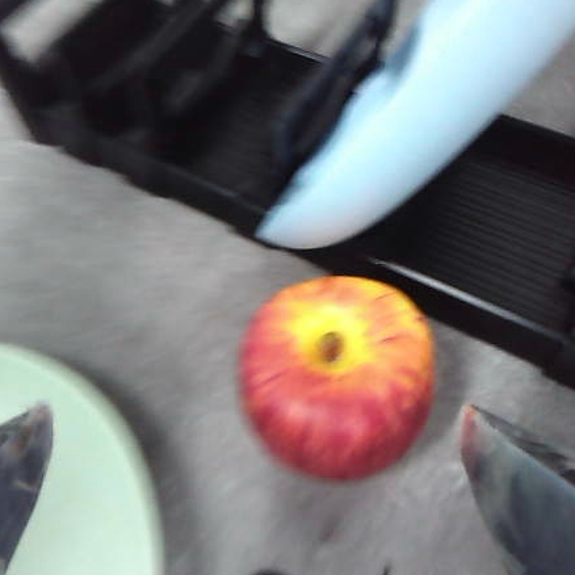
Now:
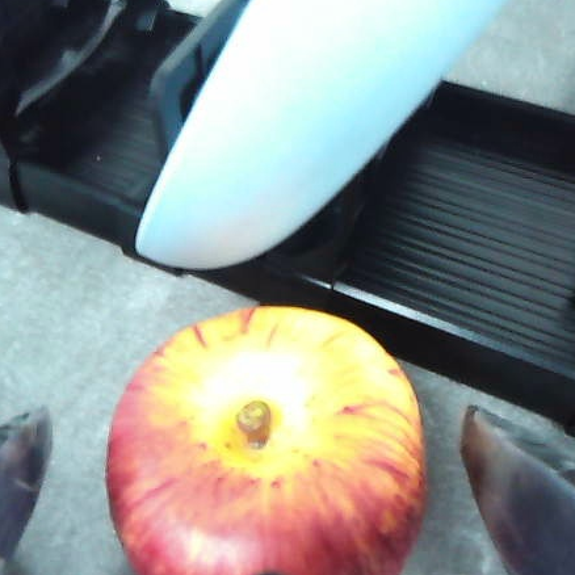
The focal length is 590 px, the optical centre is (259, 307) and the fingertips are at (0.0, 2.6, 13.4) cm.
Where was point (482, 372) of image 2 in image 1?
[485, 328]
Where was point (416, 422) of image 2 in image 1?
[430, 350]
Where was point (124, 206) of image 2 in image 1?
[236, 198]
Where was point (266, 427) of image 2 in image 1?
[336, 348]
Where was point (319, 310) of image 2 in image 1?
[372, 279]
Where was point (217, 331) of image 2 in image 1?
[308, 290]
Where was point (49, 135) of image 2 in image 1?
[179, 141]
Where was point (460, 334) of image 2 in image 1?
[471, 301]
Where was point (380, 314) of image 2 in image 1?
[414, 283]
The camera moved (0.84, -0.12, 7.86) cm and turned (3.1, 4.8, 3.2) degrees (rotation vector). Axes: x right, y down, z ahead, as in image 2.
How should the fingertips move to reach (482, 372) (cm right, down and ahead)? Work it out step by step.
Same point in image 1: (485, 328)
Lens distortion: small
Without the rotation = (485, 328) rotated by (-3.1, -4.8, -3.2) degrees = (432, 348)
Parallax in x = 432 - 482 = -50 px
Pixels from centre = 432 - 259 = 173 px
Depth = (focal length · move right - pixels from centre · move ahead) / parallax = (590 · 0.84 - 173 · 7.86) / (-50) = (495.6 - 1359.78) / (-50) = -864.18 / (-50) = 17.3 cm
Right of the camera = (x - centre x) · depth / focal length = (482 - 259) · 17.3 / 590 = 6.5 cm
Down from the camera = (y - centre y) · depth / focal length = (372 - 307) · 17.3 / 590 = 1.9 cm
From the fingertips = (right, down, depth) - fingertips = (6.5, 1.9, 17.3) - (0.0, 2.6, 13.4) = (6.5, -0.7, 3.9) cm
Between the fingers? no
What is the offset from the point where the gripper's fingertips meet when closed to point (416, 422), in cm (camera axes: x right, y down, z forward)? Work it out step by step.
Same point in image 1: (430, 350)
Lens distortion: small
Without the rotation = (430, 350) rotated by (-3.1, -4.8, -3.2) degrees = (381, 373)
Parallax in y = 373 - 422 = -49 px
Pixels from centre = 373 - 307 = 66 px
Depth = (focal length · move down - pixels from centre · move ahead) / parallax = (590 · (-0.12) - 66 · 7.86) / (-49) = (-70.8 - 518.76) / (-49) = -589.56 / (-49) = 12.0 cm
Right of the camera = (x - centre x) · depth / focal length = (416 - 259) · 12.0 / 590 = 3.2 cm
Down from the camera = (y - centre y) · depth / focal length = (422 - 307) · 12.0 / 590 = 2.3 cm
From the fingertips = (right, down, depth) - fingertips = (3.2, 2.3, 12.0) - (0.0, 2.6, 13.4) = (3.2, -0.3, -1.4) cm
Between the fingers? maybe
